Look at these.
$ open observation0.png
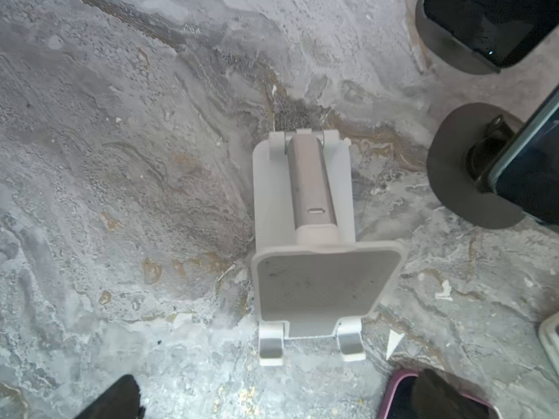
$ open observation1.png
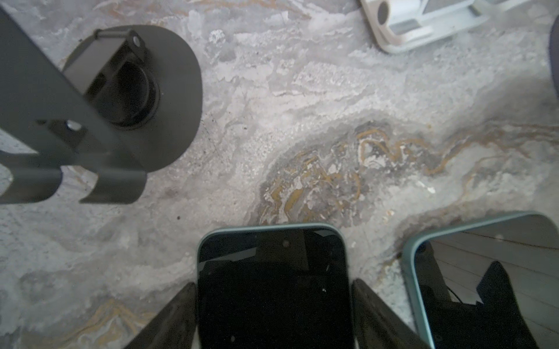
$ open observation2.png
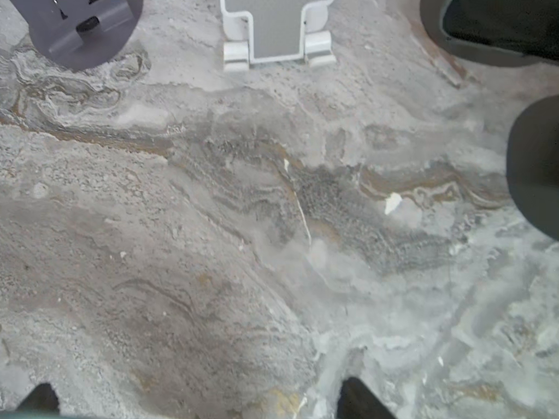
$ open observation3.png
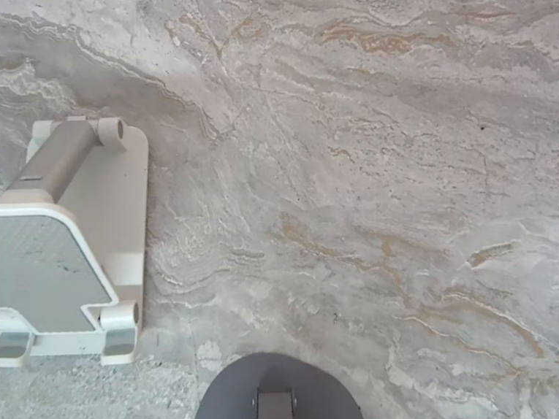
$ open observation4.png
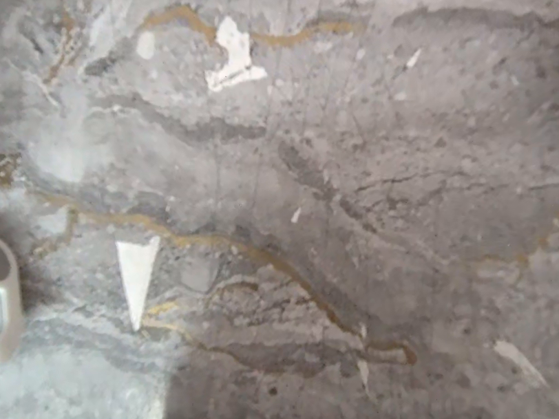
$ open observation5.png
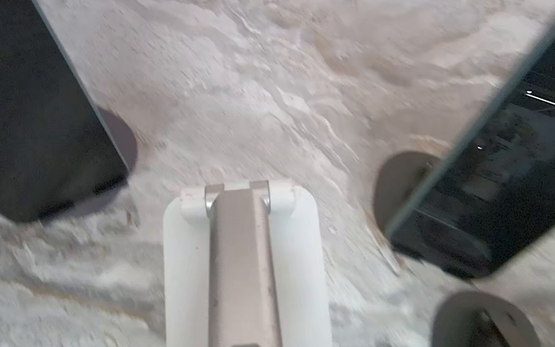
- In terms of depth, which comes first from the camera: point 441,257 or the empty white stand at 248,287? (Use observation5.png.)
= empty white stand at 248,287
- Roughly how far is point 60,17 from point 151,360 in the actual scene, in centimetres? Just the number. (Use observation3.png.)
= 19.6
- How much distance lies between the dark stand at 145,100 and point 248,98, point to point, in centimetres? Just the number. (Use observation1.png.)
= 5.5
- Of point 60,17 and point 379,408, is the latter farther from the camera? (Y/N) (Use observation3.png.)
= N
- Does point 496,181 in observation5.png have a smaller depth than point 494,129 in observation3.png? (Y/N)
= Y
